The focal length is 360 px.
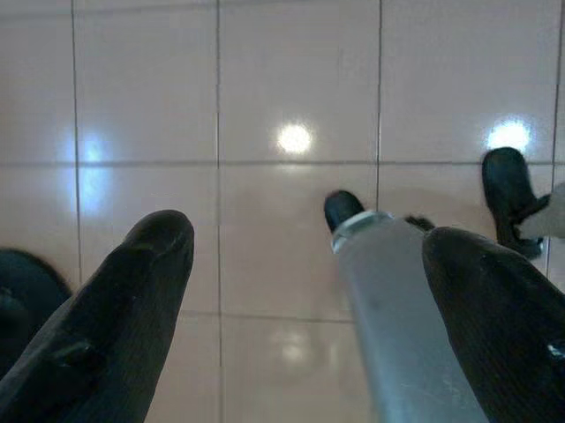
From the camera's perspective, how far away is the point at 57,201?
0.722 meters

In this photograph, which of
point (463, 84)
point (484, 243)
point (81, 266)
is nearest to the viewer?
point (484, 243)

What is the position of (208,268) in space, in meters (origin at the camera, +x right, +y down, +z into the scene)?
(-0.152, 0.113, 0.705)

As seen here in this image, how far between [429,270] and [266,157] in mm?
577

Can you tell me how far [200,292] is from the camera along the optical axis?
713 mm

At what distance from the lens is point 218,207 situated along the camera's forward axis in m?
0.685

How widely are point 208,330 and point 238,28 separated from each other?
1.901 ft

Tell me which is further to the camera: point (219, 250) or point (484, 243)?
point (219, 250)

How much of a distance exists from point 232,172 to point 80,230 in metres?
0.340

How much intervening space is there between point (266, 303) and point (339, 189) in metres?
0.262

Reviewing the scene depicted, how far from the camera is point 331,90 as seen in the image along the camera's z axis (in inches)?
24.70

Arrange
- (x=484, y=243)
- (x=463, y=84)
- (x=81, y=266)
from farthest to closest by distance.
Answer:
(x=81, y=266)
(x=463, y=84)
(x=484, y=243)

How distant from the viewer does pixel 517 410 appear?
6.5 centimetres

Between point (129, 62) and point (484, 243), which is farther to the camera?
point (129, 62)

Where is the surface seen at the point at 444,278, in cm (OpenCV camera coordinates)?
(4.0, 1.7, 9.0)

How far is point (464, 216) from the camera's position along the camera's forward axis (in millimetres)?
621

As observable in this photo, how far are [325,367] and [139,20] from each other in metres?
0.746

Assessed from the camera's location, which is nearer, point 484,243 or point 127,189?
point 484,243

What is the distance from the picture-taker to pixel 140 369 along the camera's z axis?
6.7cm

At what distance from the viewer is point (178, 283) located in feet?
0.290

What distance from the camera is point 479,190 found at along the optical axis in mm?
613

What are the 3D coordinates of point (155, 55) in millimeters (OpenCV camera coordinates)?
(-242, -290, 662)

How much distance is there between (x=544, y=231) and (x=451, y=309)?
21.19 inches
